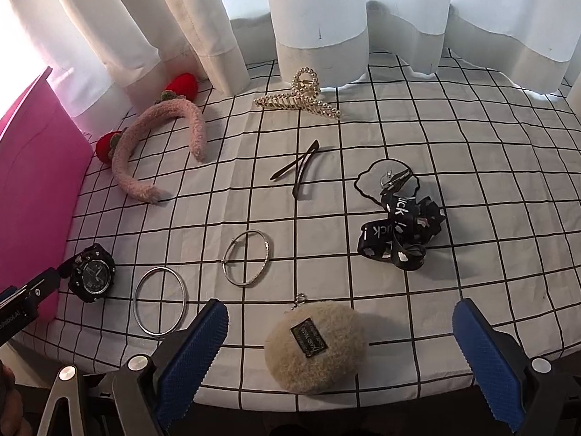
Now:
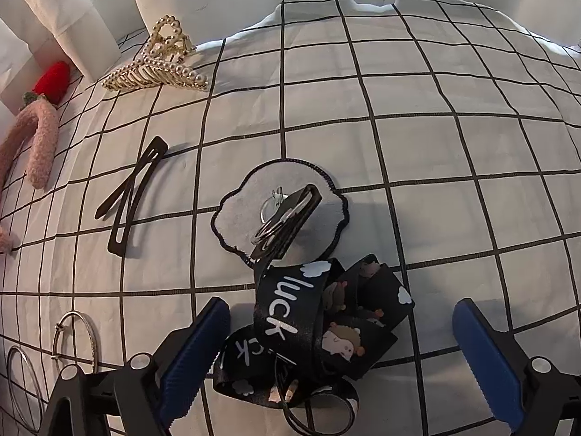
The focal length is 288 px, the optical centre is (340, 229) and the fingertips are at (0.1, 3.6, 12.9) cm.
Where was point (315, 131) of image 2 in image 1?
[401, 147]
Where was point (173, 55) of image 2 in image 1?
[311, 93]
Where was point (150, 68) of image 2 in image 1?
[300, 99]
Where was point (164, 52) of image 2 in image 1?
[307, 91]
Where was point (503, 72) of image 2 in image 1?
[497, 117]
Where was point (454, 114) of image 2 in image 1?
[467, 142]
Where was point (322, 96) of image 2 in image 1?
[403, 130]
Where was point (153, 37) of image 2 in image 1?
[296, 78]
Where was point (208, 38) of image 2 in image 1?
[328, 85]
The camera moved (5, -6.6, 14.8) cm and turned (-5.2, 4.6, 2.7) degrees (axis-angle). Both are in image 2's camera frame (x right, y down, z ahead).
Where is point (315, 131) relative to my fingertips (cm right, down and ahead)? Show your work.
In image 1: (401, 147)
Lens distortion: too large to triangulate
Depth ≈ 14.3 cm
Right of the camera ≈ -1.3 cm
Down from the camera ≈ -5.1 cm
Offset = (right, down, depth) - fingertips = (-1.3, -5.1, 14.3) - (0.1, 3.6, 12.9) = (-1.4, -8.7, 1.4) cm
Would the fingertips close on that exact spot? no
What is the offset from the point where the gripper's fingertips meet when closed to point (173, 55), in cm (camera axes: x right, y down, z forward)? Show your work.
In image 1: (311, 93)
Lens distortion: too large to triangulate
Depth ≈ 15.2 cm
Right of the camera ≈ -12.0 cm
Down from the camera ≈ -12.4 cm
Offset = (right, down, depth) - fingertips = (-12.0, -12.4, 15.2) - (0.1, 3.6, 12.9) = (-12.1, -16.0, 2.3) cm
Would the fingertips close on that exact spot? no
